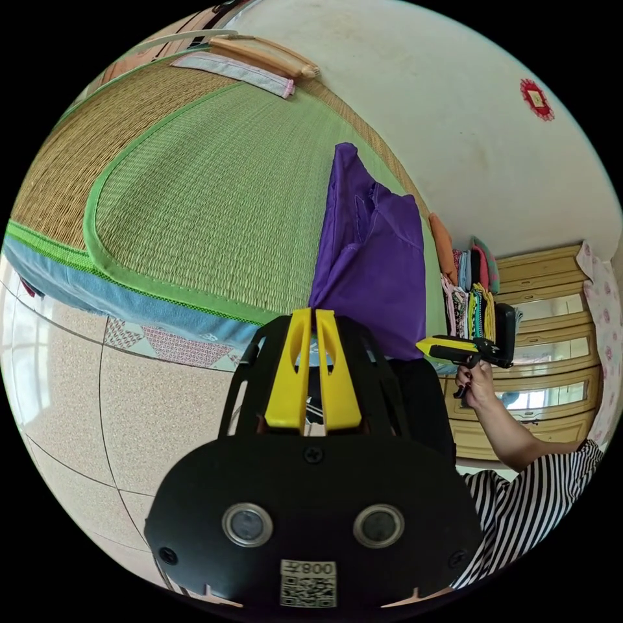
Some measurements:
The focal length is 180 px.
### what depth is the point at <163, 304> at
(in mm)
The depth is 116 millimetres.

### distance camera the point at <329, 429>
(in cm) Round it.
Somewhere near 6 centimetres.

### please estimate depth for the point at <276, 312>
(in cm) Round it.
Its depth is about 16 centimetres.

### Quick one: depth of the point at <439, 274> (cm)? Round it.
The camera is 75 centimetres from the point at <439, 274>.

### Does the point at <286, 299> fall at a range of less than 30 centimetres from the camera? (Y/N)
Y

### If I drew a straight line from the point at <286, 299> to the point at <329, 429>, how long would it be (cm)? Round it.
Roughly 13 centimetres.

